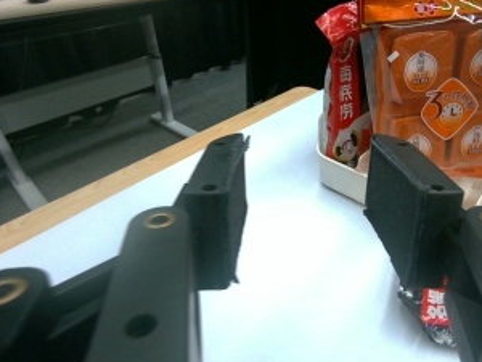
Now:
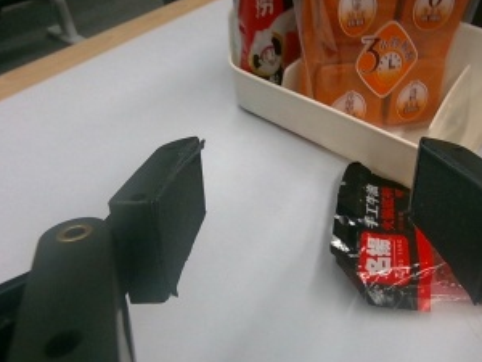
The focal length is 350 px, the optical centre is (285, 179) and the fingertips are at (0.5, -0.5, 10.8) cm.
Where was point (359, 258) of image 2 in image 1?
[422, 305]
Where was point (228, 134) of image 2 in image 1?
[313, 205]
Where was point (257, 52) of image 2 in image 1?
[340, 144]
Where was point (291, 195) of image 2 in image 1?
[367, 254]
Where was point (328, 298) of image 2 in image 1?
[396, 334]
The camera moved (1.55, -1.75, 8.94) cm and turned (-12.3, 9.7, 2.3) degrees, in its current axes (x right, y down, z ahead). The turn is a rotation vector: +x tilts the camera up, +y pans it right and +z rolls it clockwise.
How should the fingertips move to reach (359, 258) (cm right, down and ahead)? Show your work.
In image 1: (422, 305)
Lens distortion: small
With the camera's turn undone = (422, 305) rotated by (12.3, -9.7, -2.3) degrees = (355, 217)
Disparity in y = 217 - 258 = -41 px
Pixels from centre = 217 - 179 = 38 px
Depth = (focal length × move down - pixels from centre × move ahead) / disparity = (350 × (-1.75) - 38 × 8.94) / (-41) = (-612.5 - 339.72) / (-41) = -952.22 / (-41) = 23.2 cm
Right of the camera = (x - centre x) × depth / focal length = (359 - 285) × 23.2 / 350 = 4.9 cm
Down from the camera = (y - centre y) × depth / focal length = (258 - 179) × 23.2 / 350 = 5.2 cm
From the fingertips = (right, down, depth) - fingertips = (4.9, 5.2, 23.2) - (0.5, -0.5, 10.8) = (4.4, 5.7, 12.4) cm
Would closing now pinch that exact spot? no
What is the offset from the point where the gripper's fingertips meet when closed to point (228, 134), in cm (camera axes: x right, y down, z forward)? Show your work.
In image 1: (313, 205)
Lens distortion: small
With the camera's turn undone = (313, 205) rotated by (12.3, -9.7, -2.3) degrees = (253, 129)
Disparity in x = 253 - 228 = 25 px
Pixels from centre = 253 - 285 = -32 px
Depth = (focal length × move right - pixels from centre × move ahead) / disparity = (350 × 1.55 - (-32) × 8.94) / 25 = (542.5 - (-286.08)) / 25 = 828.58 / 25 = 33.1 cm
Right of the camera = (x - centre x) × depth / focal length = (228 - 285) × 33.1 / 350 = -5.4 cm
Down from the camera = (y - centre y) × depth / focal length = (134 - 179) × 33.1 / 350 = -4.3 cm
From the fingertips = (right, down, depth) - fingertips = (-5.4, -4.3, 33.1) - (0.5, -0.5, 10.8) = (-5.9, -3.8, 22.3) cm
Would closing now pinch that exact spot? no
